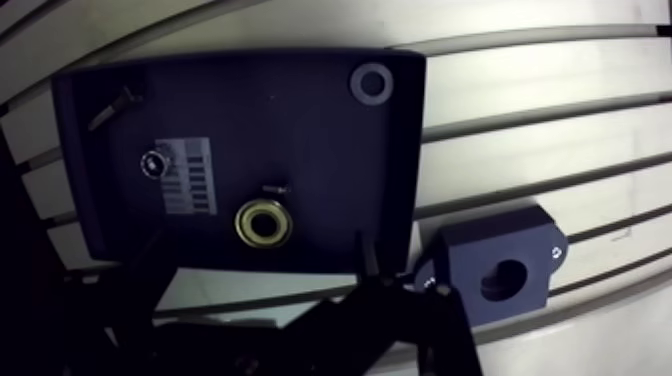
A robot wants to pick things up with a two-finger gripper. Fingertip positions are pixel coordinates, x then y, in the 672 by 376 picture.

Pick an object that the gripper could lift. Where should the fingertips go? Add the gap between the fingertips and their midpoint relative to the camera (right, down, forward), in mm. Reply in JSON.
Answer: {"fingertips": [[142, 133], [178, 184]], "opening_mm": 39, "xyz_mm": [-104, -24, 216]}

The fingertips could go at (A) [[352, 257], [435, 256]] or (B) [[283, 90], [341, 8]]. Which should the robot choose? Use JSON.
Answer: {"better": "B", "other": "off_balance"}

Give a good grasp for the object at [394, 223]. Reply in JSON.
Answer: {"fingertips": [[222, 30], [223, 75]]}

